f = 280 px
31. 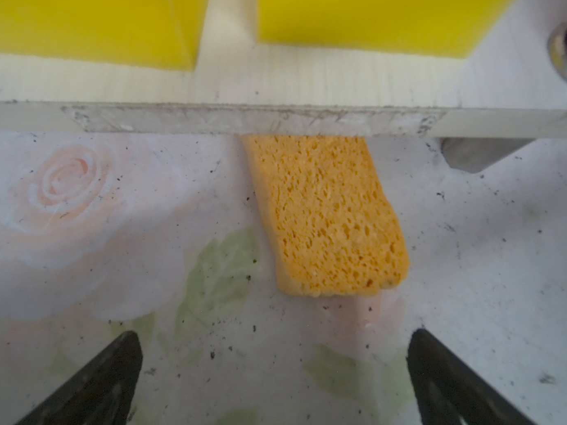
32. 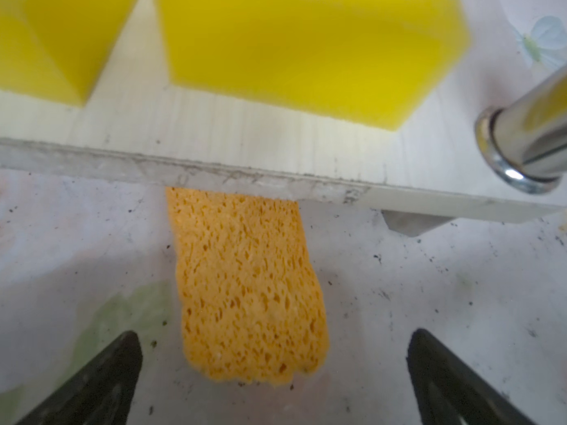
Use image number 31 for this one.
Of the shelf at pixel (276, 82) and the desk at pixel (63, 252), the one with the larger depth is the desk.
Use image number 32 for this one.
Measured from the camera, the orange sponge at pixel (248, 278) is 9.8 cm away.
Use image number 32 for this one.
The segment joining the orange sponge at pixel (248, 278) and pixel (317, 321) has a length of 2.7 cm.
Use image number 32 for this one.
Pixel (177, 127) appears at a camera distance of 7.2 cm.
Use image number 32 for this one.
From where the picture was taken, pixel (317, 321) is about 9.5 cm away.
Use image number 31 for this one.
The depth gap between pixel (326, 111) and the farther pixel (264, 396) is 3.7 cm.
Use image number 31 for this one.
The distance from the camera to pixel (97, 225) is 13.3 cm.
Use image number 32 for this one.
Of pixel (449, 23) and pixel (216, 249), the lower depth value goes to pixel (449, 23).
